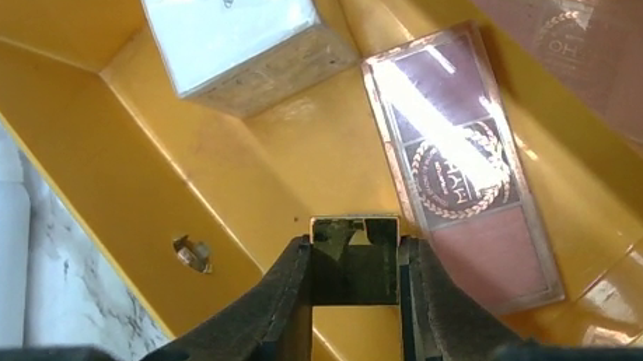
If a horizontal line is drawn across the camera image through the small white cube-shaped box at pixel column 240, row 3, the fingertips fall below it.
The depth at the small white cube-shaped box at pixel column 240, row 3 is 17.8 cm.
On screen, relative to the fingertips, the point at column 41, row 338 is lower.
